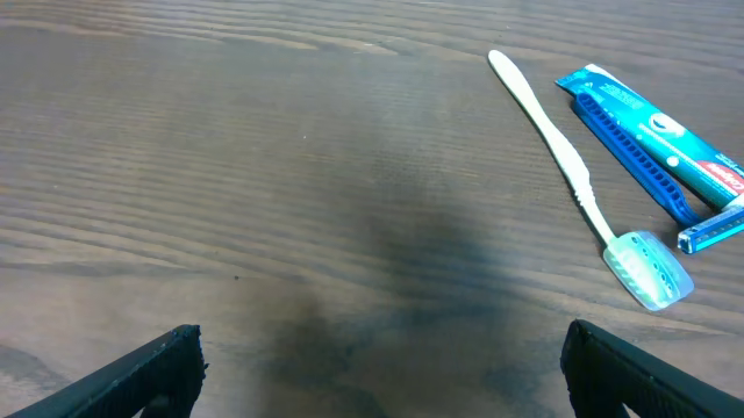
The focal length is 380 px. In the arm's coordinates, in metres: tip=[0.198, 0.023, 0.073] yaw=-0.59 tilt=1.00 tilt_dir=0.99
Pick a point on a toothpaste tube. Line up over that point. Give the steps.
Toothpaste tube: at (706, 170)
Spot straight below the gripper: (372, 383)
Offset right in the picture ~ 0.178 m
Offset up in the picture ~ 0.102 m
Picture right, in the arm's axes = (cos(yaw), sin(yaw)) = (cos(-0.59), sin(-0.59)) = (0.831, -0.556)
Picture up, in the arm's axes = (-sin(yaw), cos(yaw)) = (0.556, 0.831)
Move = offset right * picture right + offset up * picture up = 0.178 * (0.831, -0.556) + 0.102 * (0.556, 0.831) = (0.205, -0.014) m
Goal = tip + move = (0.198, 0.023) + (0.205, -0.014) = (0.403, 0.009) m
Distance to move = sqrt(0.205**2 + (-0.014)**2) = 0.205 m
Already lined up (within 0.02 m)? 0.205 >= 0.02, so no
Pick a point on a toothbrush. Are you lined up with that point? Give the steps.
Toothbrush: at (649, 272)
Spot straight below the gripper: (372, 383)
Offset right in the picture ~ 0.130 m
Offset up in the picture ~ 0.046 m
Picture right, in the arm's axes = (cos(yaw), sin(yaw)) = (cos(-0.59), sin(-0.59)) = (0.831, -0.556)
Picture up, in the arm's axes = (-sin(yaw), cos(yaw)) = (0.556, 0.831)
Move = offset right * picture right + offset up * picture up = 0.130 * (0.831, -0.556) + 0.046 * (0.556, 0.831) = (0.134, -0.034) m
Goal = tip + move = (0.198, 0.023) + (0.134, -0.034) = (0.332, -0.011) m
Distance to move = sqrt(0.134**2 + (-0.034)**2) = 0.138 m
Lined up (within 0.02 m)? 0.138 >= 0.02, so no
